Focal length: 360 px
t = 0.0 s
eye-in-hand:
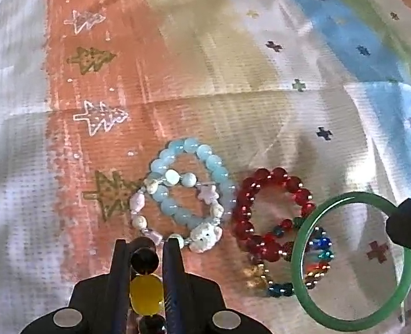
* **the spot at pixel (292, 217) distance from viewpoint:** 260 millimetres
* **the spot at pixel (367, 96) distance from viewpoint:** 356 millimetres
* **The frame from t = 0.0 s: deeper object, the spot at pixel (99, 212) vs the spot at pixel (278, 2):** The spot at pixel (278, 2)
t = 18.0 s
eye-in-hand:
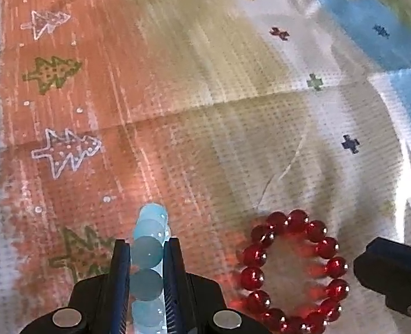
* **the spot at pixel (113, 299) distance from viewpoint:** 84 millimetres
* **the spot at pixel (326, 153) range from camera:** 237 millimetres
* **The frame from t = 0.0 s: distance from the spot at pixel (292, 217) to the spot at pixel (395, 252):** 100 millimetres
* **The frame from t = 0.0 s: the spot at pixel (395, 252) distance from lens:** 260 millimetres
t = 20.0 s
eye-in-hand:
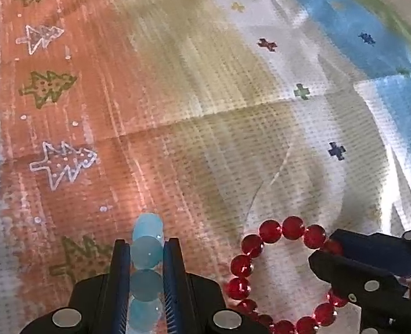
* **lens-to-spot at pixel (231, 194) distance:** 222 millimetres
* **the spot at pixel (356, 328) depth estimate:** 193 millimetres
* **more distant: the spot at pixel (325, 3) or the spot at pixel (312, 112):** The spot at pixel (325, 3)
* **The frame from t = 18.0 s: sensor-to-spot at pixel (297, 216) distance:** 204 millimetres
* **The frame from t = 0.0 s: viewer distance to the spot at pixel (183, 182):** 253 millimetres
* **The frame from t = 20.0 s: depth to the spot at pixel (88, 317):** 78 millimetres
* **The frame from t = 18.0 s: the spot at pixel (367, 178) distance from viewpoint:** 232 millimetres
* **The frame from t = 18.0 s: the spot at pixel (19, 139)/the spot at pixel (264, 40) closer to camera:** The spot at pixel (19, 139)
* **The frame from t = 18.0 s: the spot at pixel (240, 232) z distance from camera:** 198 millimetres
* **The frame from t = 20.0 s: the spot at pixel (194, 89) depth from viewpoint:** 260 millimetres
